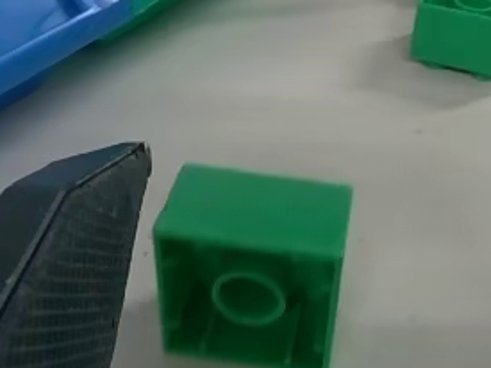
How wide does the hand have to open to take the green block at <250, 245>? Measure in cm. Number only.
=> 3.1
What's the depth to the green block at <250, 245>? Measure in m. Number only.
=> 0.115
